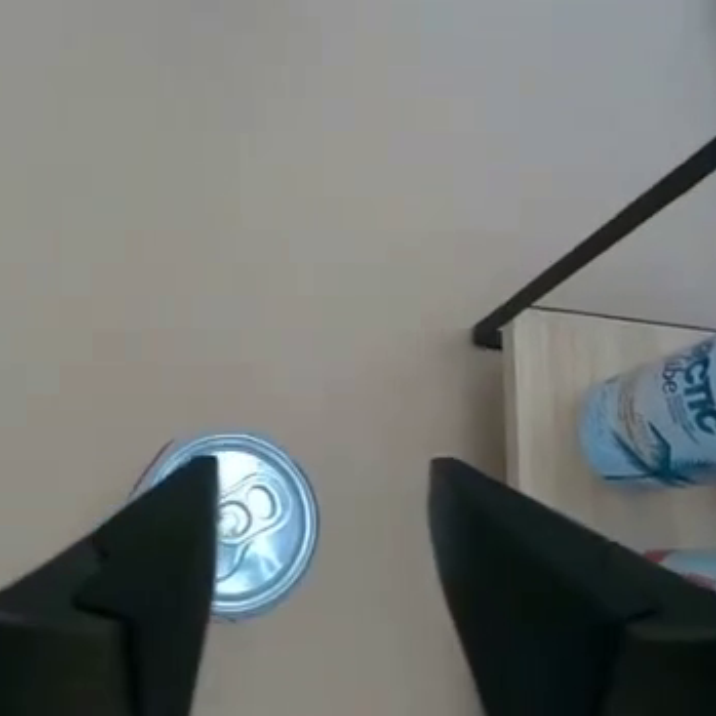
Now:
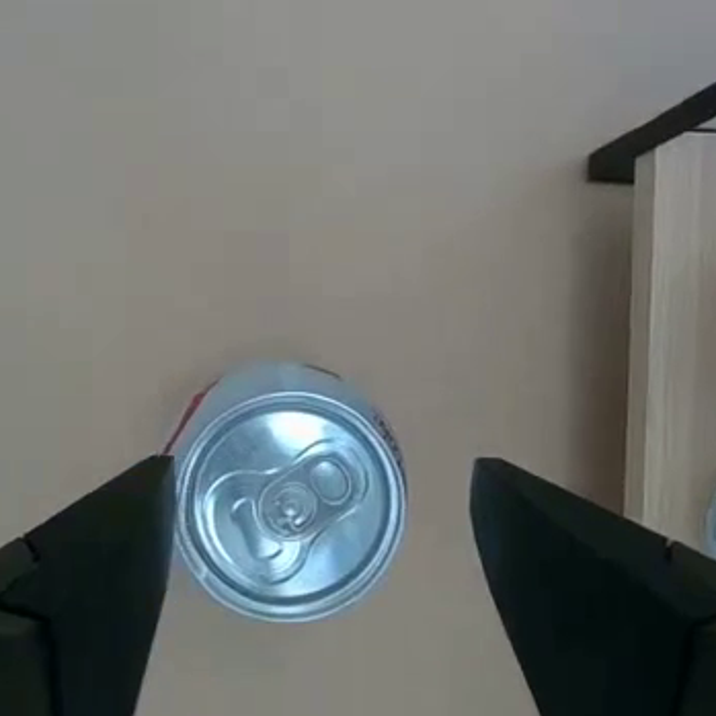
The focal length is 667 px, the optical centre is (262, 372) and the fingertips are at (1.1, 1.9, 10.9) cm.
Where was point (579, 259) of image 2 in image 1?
[466, 407]
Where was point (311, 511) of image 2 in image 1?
[246, 526]
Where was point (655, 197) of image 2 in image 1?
[515, 352]
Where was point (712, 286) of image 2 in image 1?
[562, 422]
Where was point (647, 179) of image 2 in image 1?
[510, 340]
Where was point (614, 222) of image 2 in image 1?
[491, 380]
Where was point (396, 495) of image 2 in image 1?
[308, 518]
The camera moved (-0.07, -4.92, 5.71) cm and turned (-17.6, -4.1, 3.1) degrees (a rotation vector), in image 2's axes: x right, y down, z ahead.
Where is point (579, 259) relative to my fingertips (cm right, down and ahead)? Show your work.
Match in image 1: (466, 407)
Lens distortion: small
With the camera's turn undone = (466, 407) rotated by (17.6, 4.1, -3.1) degrees = (524, 183)
Disparity in y = 183 − 259 = -76 px
Pixels from centre = 183 − 372 = -189 px
Depth = (focal length × move down − pixels from centre × move ahead) ÷ disparity = (667 × (-4.92) − (-189) × 5.71) ÷ (-76) = (-3281.64 − (-1079.19)) ÷ (-76) = -2202.45 ÷ (-76) = 29.0 cm
Right of the camera = (x − centre x) × depth ÷ focal length = (579 − 262) × 29.0 ÷ 667 = 13.8 cm
Down from the camera = (y − centre y) × depth ÷ focal length = (259 − 372) × 29.0 ÷ 667 = -4.9 cm
From the fingertips = (right, down, depth) − fingertips = (13.8, -4.9, 29.0) − (1.1, 1.9, 10.9) = (12.7, -6.8, 18.1) cm
Between the fingers? no
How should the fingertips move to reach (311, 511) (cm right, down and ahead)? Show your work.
Match in image 1: (246, 526)
Lens distortion: small
With the camera's turn undone = (246, 526) rotated by (17.6, 4.1, -3.1) degrees = (297, 318)
Disparity in y = 318 − 511 = -193 px
Pixels from centre = 318 − 372 = -54 px
Depth = (focal length × move down − pixels from centre × move ahead) ÷ disparity = (667 × (-4.92) − (-54) × 5.71) ÷ (-193) = (-3281.64 − (-308.34)) ÷ (-193) = -2973.3 ÷ (-193) = 15.4 cm
Right of the camera = (x − centre x) × depth ÷ focal length = (311 − 262) × 15.4 ÷ 667 = 1.1 cm
Down from the camera = (y − centre y) × depth ÷ focal length = (511 − 372) × 15.4 ÷ 667 = 3.2 cm
From the fingertips = (right, down, depth) − fingertips = (1.1, 3.2, 15.4) − (1.1, 1.9, 10.9) = (0.0, 1.3, 4.5) cm
Between the fingers? no
